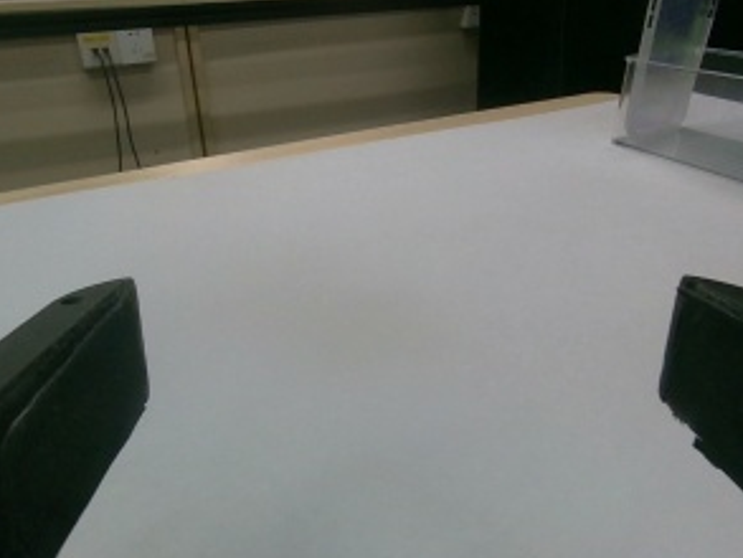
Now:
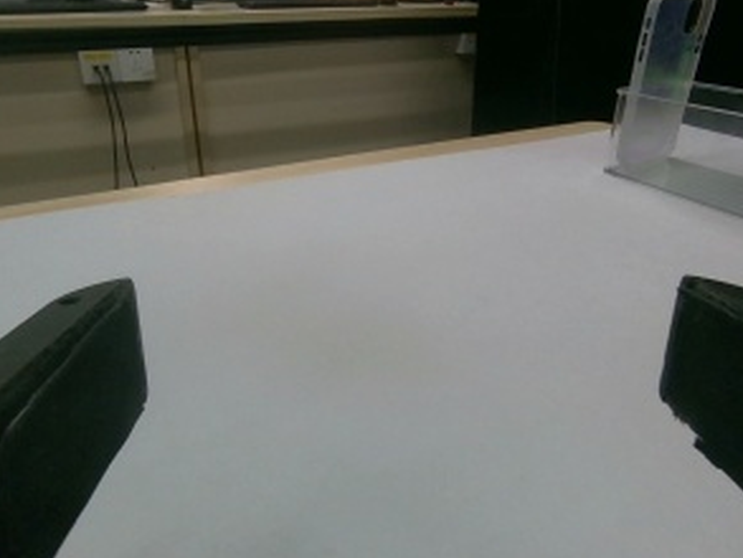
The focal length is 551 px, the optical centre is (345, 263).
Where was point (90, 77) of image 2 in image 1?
[89, 60]
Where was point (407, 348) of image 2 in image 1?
[412, 327]
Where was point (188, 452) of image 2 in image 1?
[194, 435]
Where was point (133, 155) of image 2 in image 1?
[135, 138]
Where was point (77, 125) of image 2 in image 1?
[79, 109]
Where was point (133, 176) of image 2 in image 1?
[136, 158]
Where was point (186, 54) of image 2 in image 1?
[186, 34]
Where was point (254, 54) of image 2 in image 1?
[255, 32]
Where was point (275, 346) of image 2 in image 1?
[279, 327]
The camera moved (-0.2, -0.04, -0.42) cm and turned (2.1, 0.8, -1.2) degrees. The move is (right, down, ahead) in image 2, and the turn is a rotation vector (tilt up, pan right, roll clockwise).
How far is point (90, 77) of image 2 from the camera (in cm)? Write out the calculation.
Same point in image 1: (89, 60)
Lens distortion: small
Without the rotation = (89, 60) rotated by (-2.1, -0.8, 1.2) degrees = (87, 76)
Shift in x = 87 − 90 = -3 px, too small to triangulate
Depth ≈ 128.9 cm
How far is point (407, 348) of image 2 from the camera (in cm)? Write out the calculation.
Same point in image 1: (412, 327)
Lens distortion: small
Without the rotation = (412, 327) rotated by (-2.1, -0.8, 1.2) degrees = (403, 349)
Shift in x = 403 − 407 = -4 px, too small to triangulate
Depth ≈ 26.4 cm
